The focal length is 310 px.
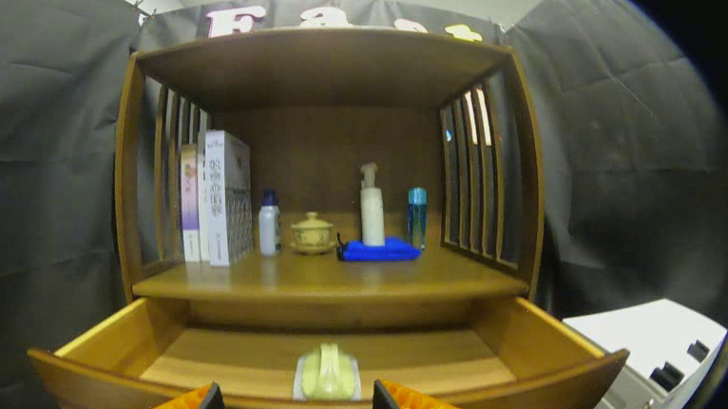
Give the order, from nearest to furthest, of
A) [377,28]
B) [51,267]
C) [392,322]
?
[377,28], [392,322], [51,267]

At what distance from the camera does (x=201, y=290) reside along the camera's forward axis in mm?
318

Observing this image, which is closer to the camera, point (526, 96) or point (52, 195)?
point (526, 96)

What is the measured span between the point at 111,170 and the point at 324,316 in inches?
36.32

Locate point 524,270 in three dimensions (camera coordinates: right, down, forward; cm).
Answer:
(22.0, 8.8, 37.1)

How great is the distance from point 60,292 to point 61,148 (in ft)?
1.71

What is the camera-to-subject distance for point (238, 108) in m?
0.63

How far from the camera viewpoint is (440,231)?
2.298 ft

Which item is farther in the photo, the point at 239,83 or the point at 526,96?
the point at 239,83

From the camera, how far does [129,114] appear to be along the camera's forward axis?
308mm

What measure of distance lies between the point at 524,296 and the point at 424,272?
14.9cm

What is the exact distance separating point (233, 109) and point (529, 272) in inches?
26.19

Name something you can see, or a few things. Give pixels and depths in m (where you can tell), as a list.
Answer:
- wooden cabinet [333,68]: 0.473 m
- white appliance [656,348]
- small white bottle [269,224]: 0.533 m
- white pump bottle [373,206]: 0.600 m
- folded blue cloth [378,250]: 0.519 m
- lidded yellowish jar [312,233]: 0.551 m

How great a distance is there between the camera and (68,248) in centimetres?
59.6

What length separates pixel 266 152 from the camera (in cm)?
66.0

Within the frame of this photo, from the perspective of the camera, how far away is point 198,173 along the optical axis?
48.7 cm

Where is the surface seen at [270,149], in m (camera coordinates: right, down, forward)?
(-0.200, -0.145, 0.661)

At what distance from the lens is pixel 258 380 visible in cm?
29.1
